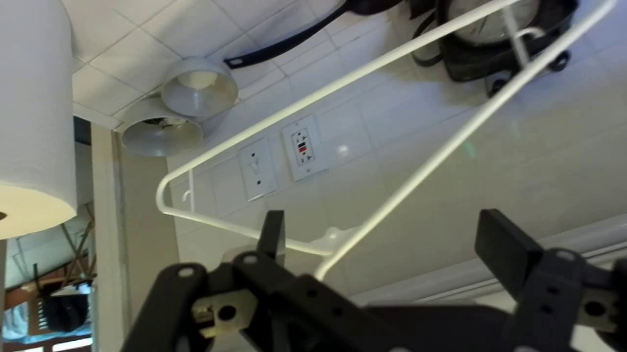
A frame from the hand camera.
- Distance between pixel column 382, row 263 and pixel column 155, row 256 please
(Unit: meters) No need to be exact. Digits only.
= 0.48
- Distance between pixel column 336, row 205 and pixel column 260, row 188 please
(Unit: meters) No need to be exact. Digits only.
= 0.16
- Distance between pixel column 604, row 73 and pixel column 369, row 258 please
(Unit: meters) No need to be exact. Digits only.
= 0.41
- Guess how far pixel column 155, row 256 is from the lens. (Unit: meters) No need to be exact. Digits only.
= 0.75
